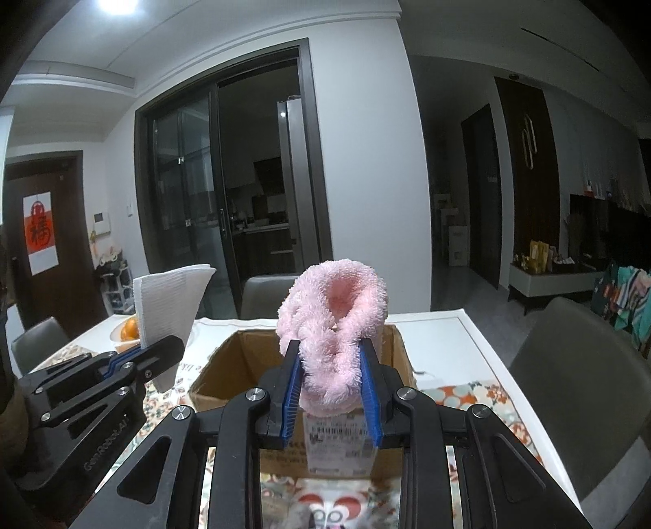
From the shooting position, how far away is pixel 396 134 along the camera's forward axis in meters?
1.19

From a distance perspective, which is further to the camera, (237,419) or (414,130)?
(414,130)

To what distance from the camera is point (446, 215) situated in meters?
3.27

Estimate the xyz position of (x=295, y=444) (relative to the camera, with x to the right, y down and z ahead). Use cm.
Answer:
(-3.4, 16.6, 21.4)

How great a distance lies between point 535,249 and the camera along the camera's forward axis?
1669mm

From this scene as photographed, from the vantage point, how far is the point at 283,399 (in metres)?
0.08

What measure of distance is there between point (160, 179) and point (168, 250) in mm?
597

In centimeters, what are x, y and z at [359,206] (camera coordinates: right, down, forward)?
(16.6, -41.3, 135.8)

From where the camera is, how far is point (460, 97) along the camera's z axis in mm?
2171

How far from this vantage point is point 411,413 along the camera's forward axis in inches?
2.78

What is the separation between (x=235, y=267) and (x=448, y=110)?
10.956ft

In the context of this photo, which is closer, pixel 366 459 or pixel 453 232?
pixel 366 459

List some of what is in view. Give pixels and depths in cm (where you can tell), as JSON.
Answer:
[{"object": "white cloth", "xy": [171, 297]}, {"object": "shipping label", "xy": [338, 440], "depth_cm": 20.5}, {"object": "box", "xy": [228, 362], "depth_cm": 31.1}, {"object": "fluffy pink towel", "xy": [334, 326], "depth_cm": 12.5}]

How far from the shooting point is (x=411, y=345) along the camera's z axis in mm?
517

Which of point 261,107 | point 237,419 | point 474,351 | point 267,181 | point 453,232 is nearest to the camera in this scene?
point 237,419

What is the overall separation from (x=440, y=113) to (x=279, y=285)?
351.8 centimetres

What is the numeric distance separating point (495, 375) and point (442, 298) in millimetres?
2223

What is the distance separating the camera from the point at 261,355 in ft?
1.15
